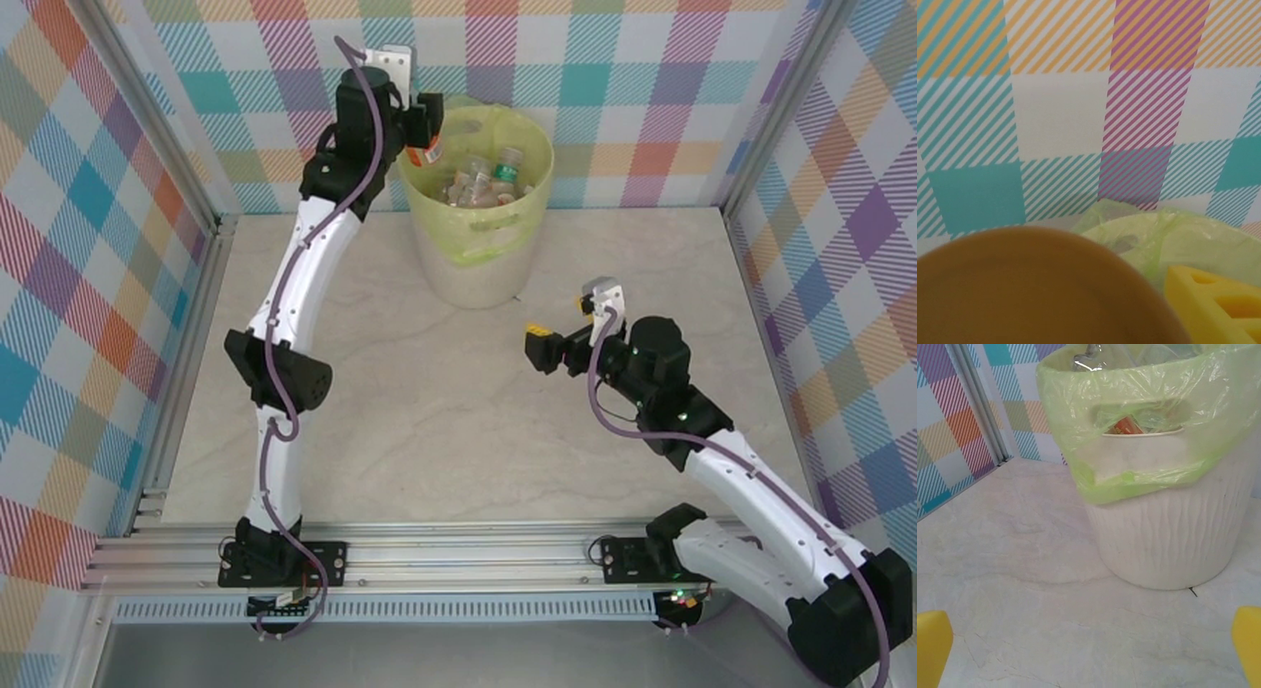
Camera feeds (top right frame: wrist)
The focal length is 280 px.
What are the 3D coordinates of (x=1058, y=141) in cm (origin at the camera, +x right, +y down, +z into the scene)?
(-3.1, -3.1, 28.3)

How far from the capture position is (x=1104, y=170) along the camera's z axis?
1.056 ft

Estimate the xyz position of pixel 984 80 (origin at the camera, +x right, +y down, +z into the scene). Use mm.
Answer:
(-87, -76, 230)

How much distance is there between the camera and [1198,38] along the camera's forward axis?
261 millimetres

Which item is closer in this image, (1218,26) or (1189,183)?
(1218,26)

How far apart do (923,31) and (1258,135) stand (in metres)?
0.376

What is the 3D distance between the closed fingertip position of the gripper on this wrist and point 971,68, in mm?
199

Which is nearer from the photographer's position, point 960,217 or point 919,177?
point 919,177

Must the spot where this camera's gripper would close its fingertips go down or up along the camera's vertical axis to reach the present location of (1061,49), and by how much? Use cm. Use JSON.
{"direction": "up", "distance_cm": 13.7}

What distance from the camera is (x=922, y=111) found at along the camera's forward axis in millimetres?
230

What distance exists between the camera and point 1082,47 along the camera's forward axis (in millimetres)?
237

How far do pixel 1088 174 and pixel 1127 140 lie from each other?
58 millimetres

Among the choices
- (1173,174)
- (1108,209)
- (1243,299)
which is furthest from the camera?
(1173,174)

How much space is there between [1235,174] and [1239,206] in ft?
0.253

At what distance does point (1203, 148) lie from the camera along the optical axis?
34.6cm

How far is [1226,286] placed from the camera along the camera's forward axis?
0.254 ft

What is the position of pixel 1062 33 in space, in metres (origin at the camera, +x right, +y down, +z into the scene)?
(-0.022, -0.112, 0.226)

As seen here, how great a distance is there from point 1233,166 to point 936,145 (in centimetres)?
35.8

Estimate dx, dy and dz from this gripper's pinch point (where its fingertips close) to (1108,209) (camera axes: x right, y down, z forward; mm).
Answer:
(21, 2, 189)

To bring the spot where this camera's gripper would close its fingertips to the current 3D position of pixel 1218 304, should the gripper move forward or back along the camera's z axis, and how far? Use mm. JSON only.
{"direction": "back", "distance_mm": 21}

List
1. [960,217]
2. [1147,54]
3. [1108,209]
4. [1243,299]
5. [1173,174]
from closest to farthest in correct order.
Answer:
[1243,299] → [1147,54] → [1108,209] → [960,217] → [1173,174]

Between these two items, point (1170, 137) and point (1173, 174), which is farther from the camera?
point (1173, 174)

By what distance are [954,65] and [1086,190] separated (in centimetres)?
18.6

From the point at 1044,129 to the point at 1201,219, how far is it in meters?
0.182

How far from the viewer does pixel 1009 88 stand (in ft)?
0.786

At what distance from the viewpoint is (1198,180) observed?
1.242 ft

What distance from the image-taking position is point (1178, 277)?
7.8 cm
